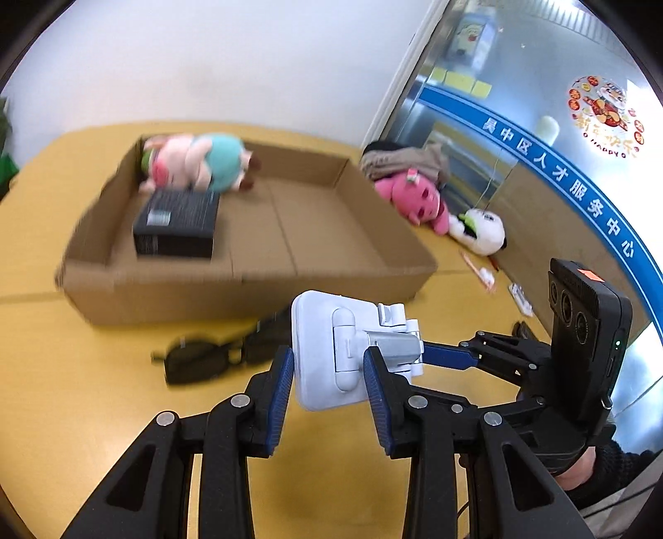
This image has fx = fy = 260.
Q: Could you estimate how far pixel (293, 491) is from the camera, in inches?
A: Approximately 6.4in.
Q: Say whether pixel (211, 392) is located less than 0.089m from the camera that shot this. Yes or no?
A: No.
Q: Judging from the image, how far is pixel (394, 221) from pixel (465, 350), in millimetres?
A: Approximately 280mm.
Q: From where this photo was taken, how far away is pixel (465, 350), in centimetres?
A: Approximately 17.9cm.
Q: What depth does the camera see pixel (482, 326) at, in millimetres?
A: Approximately 427mm.
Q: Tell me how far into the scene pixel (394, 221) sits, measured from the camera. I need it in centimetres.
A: Approximately 41.0cm.
